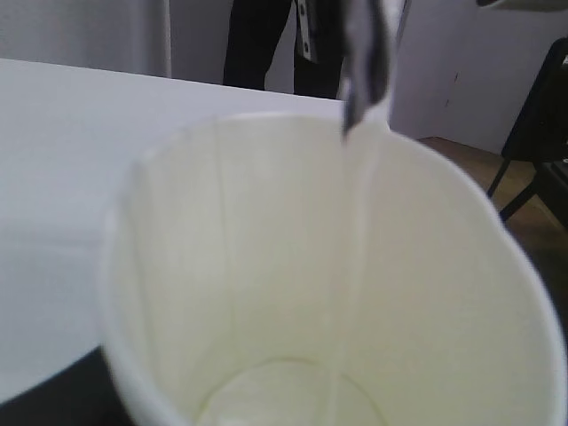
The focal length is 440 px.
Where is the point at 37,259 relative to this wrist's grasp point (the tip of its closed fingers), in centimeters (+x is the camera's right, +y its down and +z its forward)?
(-14.9, 0.5, 14.1)

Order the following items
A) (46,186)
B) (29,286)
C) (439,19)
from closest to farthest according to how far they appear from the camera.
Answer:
(29,286)
(46,186)
(439,19)

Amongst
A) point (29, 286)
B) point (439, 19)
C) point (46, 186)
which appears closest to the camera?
point (29, 286)

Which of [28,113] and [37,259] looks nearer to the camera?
[37,259]

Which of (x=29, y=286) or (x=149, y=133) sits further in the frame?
(x=149, y=133)

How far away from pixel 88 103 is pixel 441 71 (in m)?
1.943

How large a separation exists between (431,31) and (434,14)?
0.070m

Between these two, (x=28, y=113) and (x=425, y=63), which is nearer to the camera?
(x=28, y=113)

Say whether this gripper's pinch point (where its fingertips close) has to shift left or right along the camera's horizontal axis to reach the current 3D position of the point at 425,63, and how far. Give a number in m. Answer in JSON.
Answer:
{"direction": "right", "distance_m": 0.653}

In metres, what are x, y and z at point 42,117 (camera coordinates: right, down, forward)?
(-0.227, -0.076, 0.413)

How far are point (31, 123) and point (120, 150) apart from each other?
93mm

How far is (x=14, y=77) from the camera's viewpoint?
482 millimetres

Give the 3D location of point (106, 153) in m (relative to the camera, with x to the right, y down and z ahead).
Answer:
(-0.152, -0.039, 0.376)

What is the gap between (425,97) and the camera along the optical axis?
7.010 ft

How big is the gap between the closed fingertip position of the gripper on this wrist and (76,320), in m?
0.157

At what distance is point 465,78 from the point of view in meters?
2.081

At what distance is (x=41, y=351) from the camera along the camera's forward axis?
0.211 m

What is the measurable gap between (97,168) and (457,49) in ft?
6.671

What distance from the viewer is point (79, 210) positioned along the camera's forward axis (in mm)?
307

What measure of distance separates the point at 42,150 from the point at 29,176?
40 millimetres

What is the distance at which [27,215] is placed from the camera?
0.296m

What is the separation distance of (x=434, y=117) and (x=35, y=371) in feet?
7.387

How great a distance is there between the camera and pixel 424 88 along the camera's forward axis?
210.6cm

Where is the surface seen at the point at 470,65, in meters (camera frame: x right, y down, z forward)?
(0.866, -0.618, 2.042)

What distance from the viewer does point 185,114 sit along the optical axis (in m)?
0.461

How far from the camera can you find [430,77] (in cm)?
208.2
